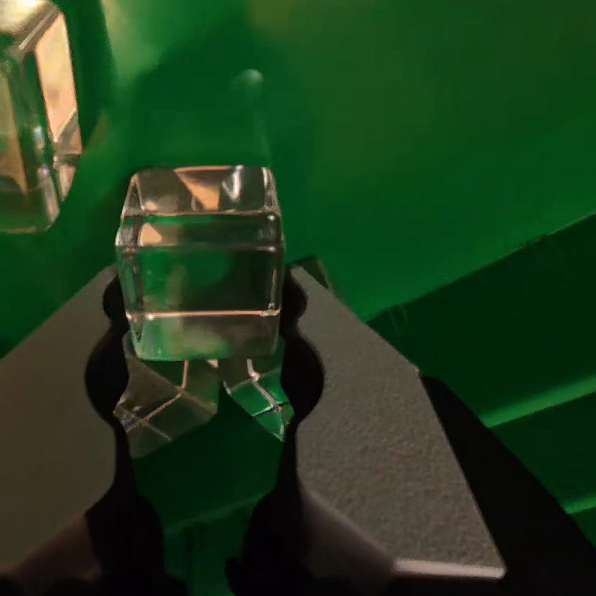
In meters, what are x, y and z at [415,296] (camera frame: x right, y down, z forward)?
(0.036, 0.000, 0.179)

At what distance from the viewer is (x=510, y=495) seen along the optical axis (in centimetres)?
7.6

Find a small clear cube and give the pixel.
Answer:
[198, 242]

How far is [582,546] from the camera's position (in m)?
0.071

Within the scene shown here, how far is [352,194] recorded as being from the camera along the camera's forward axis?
0.492ft

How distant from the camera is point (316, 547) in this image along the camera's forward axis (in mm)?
70

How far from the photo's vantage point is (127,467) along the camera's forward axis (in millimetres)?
72

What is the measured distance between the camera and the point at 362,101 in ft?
0.437

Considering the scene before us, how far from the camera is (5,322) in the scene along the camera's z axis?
6.30 inches

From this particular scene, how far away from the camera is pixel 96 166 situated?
131 mm
